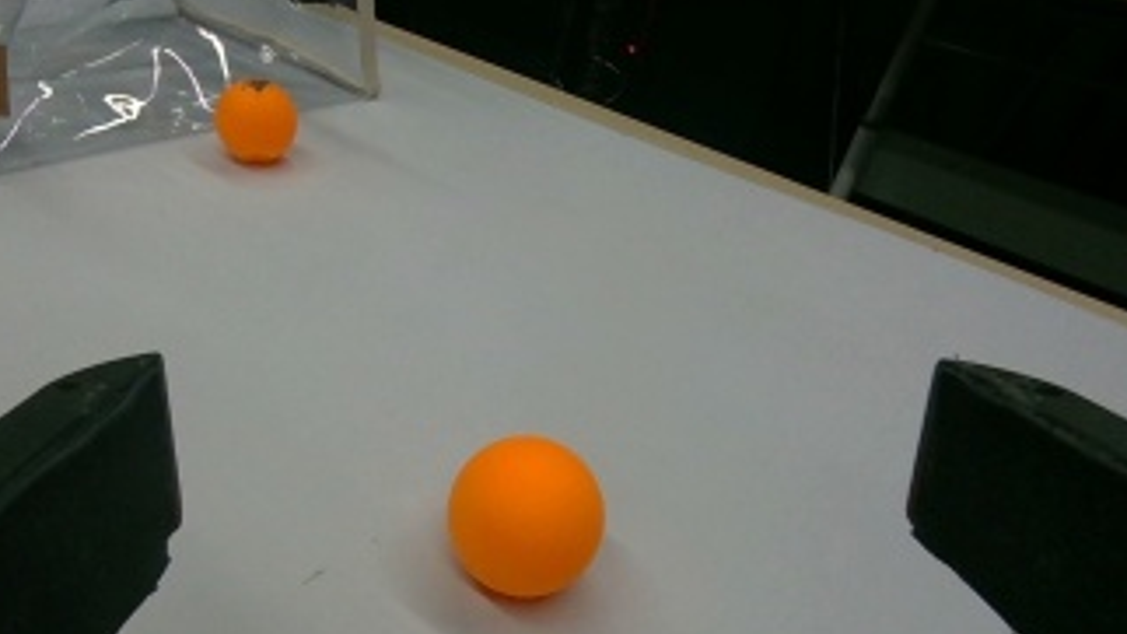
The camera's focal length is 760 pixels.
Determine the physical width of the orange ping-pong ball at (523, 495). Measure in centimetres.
I'd say 3.8 cm.

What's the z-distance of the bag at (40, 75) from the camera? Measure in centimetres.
The camera is 43.9 cm from the bag at (40, 75).

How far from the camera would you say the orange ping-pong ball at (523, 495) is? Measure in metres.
Somewhere near 0.180 m.

